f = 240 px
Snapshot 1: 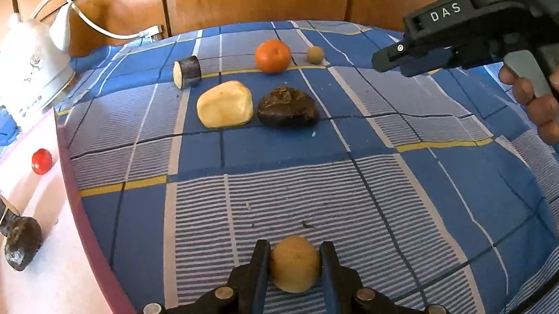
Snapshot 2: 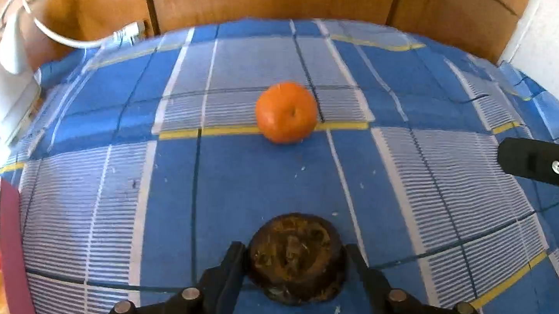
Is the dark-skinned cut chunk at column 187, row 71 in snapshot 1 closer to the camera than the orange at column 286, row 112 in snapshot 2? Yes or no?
No
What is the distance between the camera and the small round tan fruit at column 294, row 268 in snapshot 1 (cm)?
10.3
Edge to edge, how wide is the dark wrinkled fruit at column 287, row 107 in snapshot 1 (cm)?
4.8
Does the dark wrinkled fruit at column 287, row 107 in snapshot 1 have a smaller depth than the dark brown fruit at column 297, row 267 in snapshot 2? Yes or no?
No
